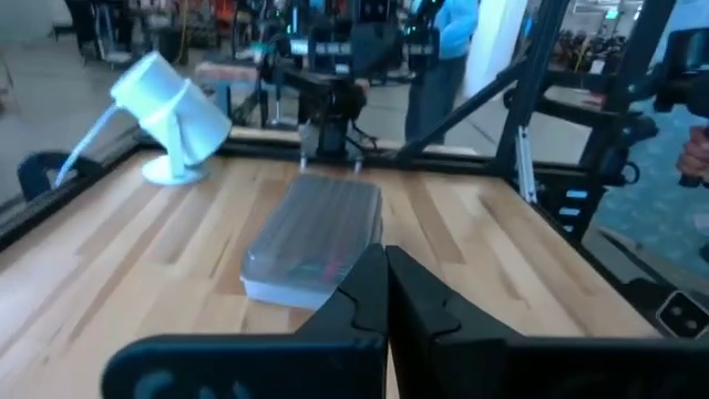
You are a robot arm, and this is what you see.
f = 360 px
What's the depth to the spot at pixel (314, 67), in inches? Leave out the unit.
19.8
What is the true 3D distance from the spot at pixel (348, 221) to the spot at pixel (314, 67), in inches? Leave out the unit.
9.0
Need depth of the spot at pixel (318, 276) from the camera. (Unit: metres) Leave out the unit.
0.356
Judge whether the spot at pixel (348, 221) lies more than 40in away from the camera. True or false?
False
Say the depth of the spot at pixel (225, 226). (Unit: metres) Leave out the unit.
0.485
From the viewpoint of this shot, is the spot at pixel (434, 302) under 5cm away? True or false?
False
